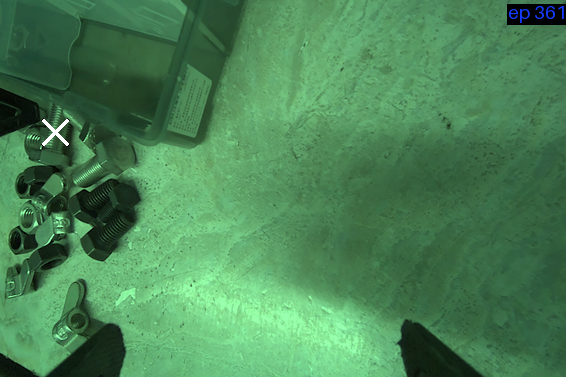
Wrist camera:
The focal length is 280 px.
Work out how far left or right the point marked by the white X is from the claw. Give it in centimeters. 15.8 cm to the left.
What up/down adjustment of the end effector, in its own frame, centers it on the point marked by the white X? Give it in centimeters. Looks like 1.8 cm up.
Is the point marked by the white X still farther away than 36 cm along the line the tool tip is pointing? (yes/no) No
